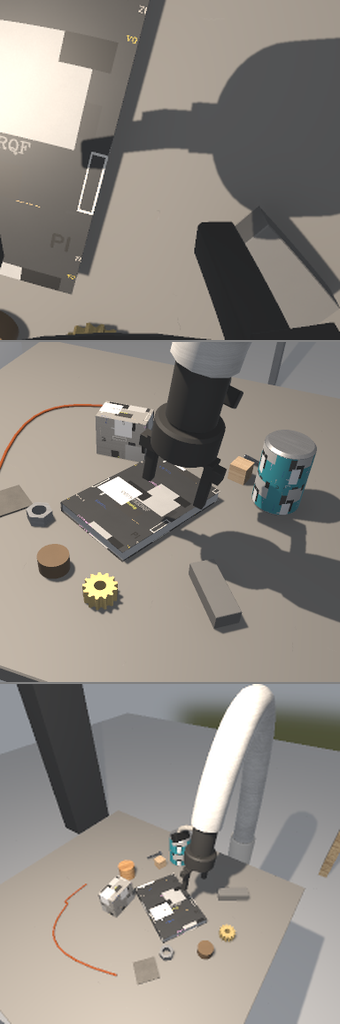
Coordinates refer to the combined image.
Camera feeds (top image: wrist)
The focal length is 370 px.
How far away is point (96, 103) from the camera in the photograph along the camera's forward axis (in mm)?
164

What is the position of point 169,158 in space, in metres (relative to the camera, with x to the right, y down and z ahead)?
(0.000, -0.006, 0.196)

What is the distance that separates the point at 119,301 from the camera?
0.754 ft

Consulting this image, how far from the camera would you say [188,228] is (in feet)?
0.694

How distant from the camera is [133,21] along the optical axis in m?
0.152

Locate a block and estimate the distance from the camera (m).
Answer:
(287, 272), 0.200 m

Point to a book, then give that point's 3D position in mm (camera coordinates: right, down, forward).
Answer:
(4, 82), at (-74, -42, 157)

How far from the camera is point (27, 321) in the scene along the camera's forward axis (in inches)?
9.23

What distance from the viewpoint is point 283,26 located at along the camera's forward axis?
17.3 cm

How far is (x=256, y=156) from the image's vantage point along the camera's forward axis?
0.197 metres

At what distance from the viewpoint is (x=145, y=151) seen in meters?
0.193

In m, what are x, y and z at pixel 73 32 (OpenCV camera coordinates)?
(-0.039, -0.061, 0.152)
